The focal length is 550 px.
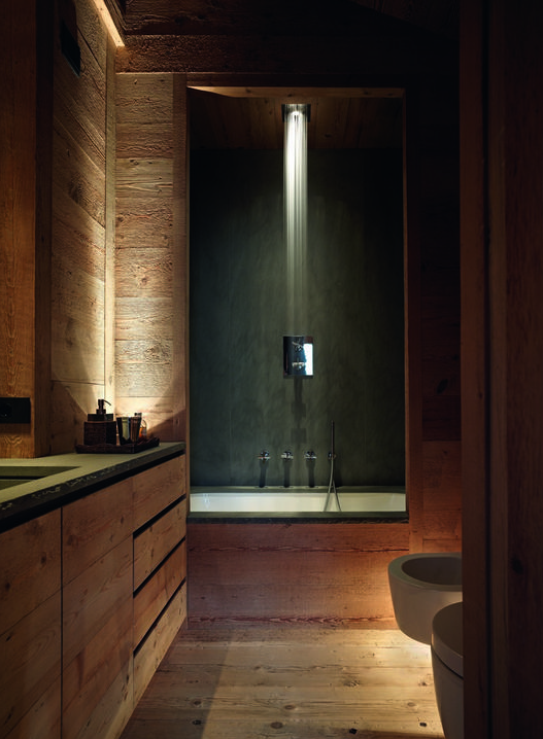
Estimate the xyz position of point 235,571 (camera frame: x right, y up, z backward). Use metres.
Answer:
(-0.17, -0.94, -2.56)

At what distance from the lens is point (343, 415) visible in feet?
11.5

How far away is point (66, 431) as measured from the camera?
213 centimetres

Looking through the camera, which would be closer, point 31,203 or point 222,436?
point 31,203

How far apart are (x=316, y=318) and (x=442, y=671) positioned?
2456mm

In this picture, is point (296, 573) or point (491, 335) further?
point (296, 573)

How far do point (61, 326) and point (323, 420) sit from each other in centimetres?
187

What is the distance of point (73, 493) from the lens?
1328 millimetres

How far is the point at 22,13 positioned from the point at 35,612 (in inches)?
75.9

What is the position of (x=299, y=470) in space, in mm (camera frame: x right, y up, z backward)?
(175, -638, -3485)

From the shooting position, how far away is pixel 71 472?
1.46 metres

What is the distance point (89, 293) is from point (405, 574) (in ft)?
5.54

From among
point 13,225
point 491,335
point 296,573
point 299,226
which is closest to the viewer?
point 491,335

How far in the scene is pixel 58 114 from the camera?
2.08m

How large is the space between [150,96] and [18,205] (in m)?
1.11

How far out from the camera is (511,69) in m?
0.71

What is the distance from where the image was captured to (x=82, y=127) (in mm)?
2298

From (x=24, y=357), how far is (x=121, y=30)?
1.71 m

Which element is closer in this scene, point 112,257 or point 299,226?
point 112,257

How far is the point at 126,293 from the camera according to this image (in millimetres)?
2644

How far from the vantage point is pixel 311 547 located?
2.55 metres

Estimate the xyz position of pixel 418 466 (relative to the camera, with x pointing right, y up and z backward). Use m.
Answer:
(0.69, -0.46, -2.61)

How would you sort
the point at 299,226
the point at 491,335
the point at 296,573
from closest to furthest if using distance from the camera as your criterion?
the point at 491,335, the point at 296,573, the point at 299,226
